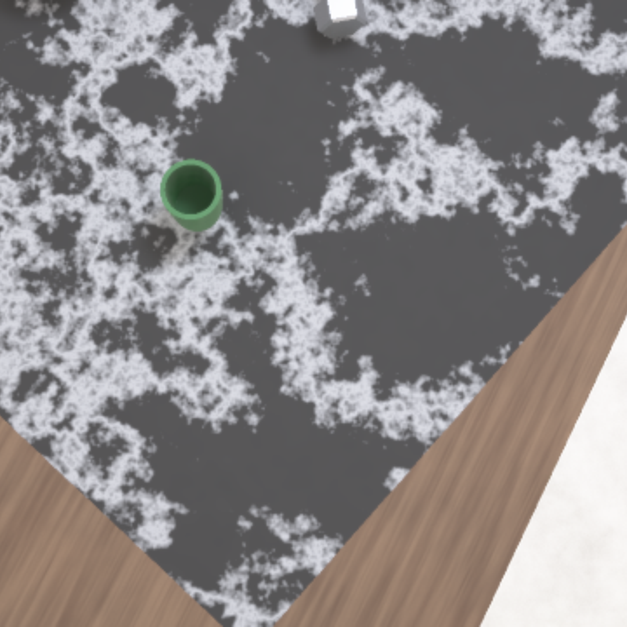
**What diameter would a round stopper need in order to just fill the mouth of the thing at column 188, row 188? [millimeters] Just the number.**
27

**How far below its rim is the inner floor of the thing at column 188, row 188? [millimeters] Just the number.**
35

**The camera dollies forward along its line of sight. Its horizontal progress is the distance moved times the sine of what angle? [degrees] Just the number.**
7

